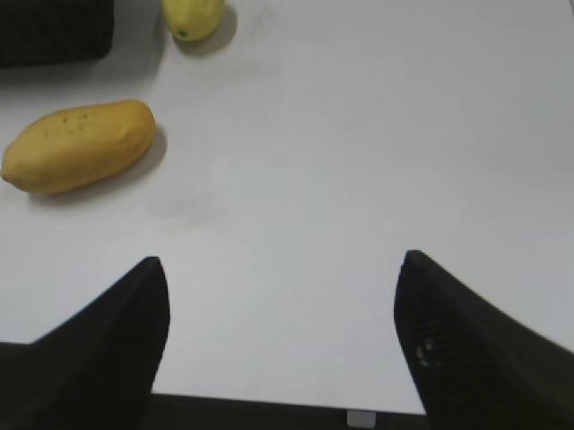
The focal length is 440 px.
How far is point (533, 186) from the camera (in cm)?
38.9
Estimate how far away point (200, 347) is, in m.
0.319
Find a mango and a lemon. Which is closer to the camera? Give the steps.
Mango: pixel (79, 146), depth ≈ 33.4 cm
Lemon: pixel (193, 14), depth ≈ 40.5 cm
Depths: 33.4 < 40.5
Closer: mango
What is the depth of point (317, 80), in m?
0.433
